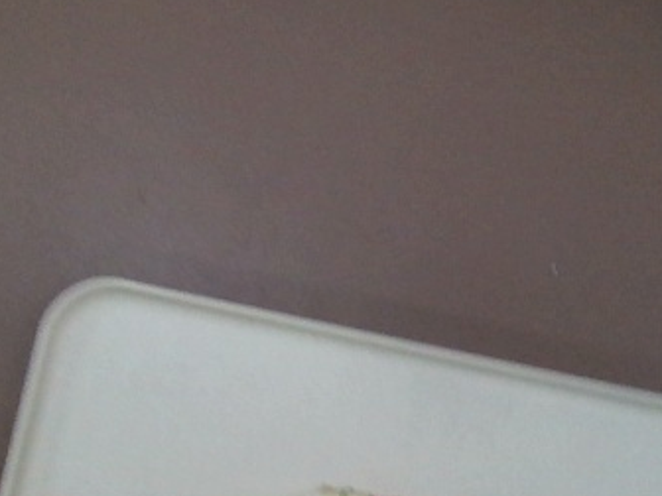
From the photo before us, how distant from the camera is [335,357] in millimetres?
370

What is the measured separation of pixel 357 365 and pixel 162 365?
95 mm

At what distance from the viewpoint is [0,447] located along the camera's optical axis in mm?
357

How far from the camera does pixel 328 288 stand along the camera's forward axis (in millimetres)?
377

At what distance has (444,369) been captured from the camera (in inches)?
14.61

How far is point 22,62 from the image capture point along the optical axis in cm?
39.3

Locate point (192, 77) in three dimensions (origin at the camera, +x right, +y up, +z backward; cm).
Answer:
(-7.1, 8.6, -39.5)

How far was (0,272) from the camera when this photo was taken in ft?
1.22

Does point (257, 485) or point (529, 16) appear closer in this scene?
point (257, 485)

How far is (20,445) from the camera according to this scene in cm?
35.6

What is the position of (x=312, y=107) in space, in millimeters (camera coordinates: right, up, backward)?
(-10, 70, -394)

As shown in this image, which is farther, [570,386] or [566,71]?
[566,71]

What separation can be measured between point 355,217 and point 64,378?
0.16m

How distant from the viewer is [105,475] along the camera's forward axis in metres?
0.35

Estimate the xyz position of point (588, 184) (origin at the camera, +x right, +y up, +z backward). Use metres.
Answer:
(0.129, 0.031, -0.392)

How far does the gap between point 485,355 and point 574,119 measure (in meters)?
0.13

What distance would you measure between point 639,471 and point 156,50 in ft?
1.04

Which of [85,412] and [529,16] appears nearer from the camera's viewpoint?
[85,412]

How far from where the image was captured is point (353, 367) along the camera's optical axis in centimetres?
36.9

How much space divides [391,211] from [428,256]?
1.15 inches

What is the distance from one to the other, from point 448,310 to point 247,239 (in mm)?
105
